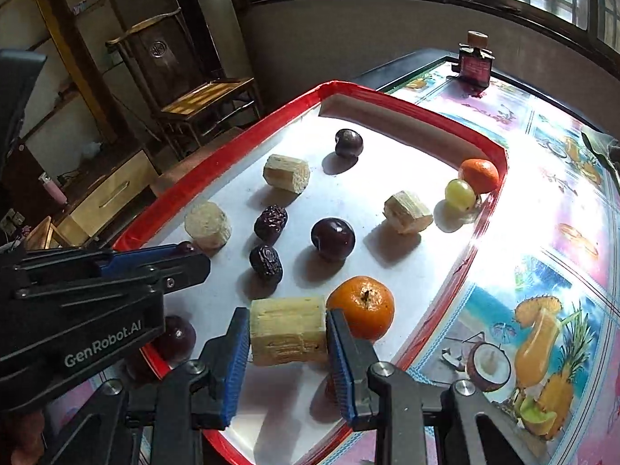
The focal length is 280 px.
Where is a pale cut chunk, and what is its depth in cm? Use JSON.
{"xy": [285, 327], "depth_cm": 11.3}
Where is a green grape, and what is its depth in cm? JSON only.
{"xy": [458, 193], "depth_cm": 17.1}
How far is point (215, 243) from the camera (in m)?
0.20
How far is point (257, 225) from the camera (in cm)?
18.9
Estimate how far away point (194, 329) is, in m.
0.17
